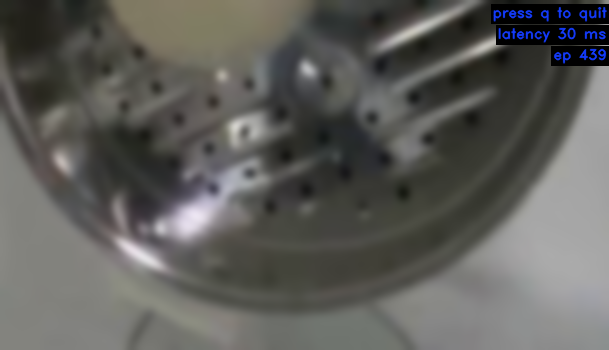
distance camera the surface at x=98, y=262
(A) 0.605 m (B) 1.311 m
(A)
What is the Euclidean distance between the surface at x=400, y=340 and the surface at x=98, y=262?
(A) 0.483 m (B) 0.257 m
(B)
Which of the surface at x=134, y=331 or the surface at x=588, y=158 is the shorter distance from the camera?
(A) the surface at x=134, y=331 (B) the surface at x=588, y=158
(B)
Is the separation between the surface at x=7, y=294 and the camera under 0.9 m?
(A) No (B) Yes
(B)
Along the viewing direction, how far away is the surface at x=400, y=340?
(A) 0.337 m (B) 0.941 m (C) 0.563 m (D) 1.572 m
(C)
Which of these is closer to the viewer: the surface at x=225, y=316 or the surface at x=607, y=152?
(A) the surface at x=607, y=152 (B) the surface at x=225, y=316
(A)
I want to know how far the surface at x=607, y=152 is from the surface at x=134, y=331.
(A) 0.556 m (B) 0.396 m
(B)
